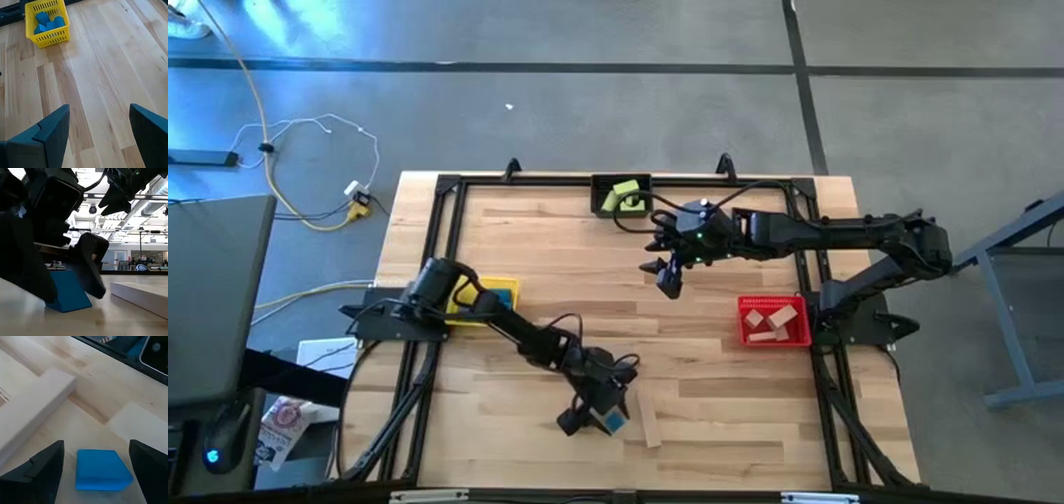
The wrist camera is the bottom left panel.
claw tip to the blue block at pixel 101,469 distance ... 2.0 cm.
